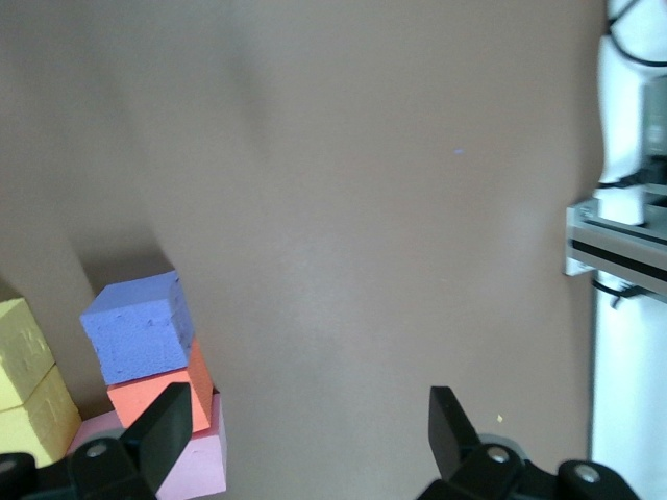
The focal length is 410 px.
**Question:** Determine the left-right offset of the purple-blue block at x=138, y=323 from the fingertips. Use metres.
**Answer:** 0.132 to the left

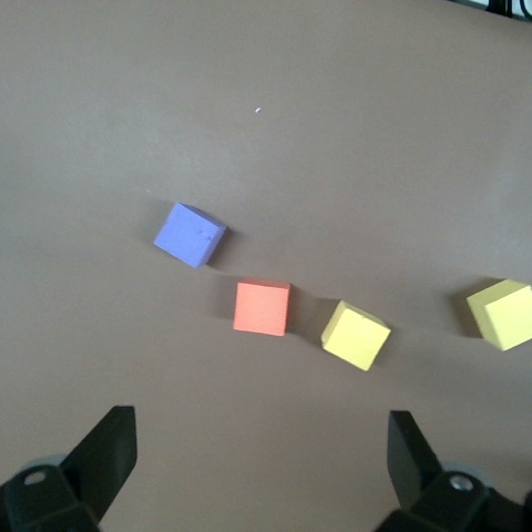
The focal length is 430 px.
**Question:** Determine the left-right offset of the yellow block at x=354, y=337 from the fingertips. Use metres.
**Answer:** 0.089 to the right

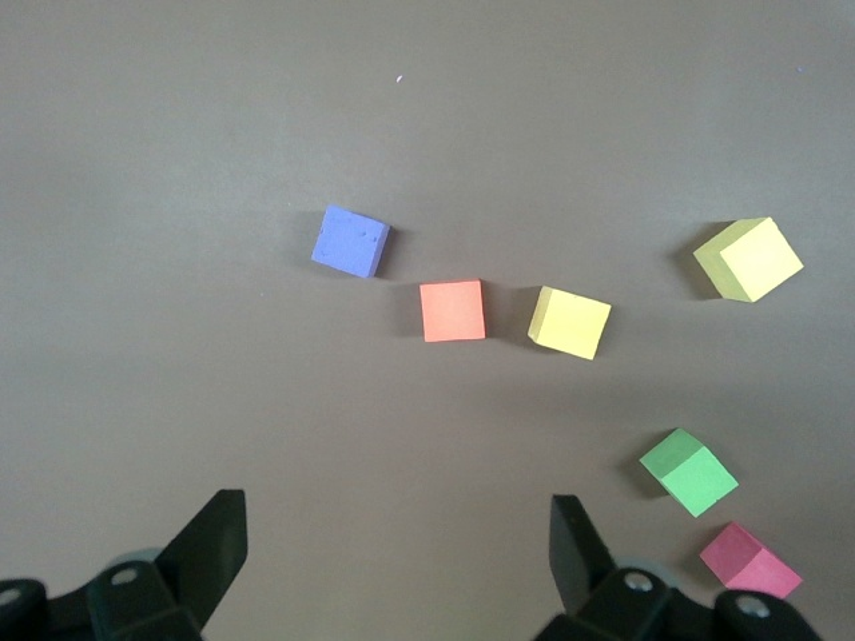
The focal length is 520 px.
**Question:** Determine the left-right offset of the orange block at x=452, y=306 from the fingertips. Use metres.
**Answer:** 0.031 to the right

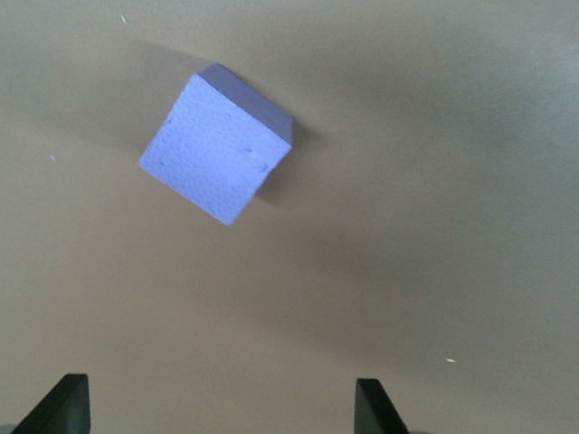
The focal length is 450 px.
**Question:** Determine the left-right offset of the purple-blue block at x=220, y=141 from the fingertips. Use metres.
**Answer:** 0.006 to the left

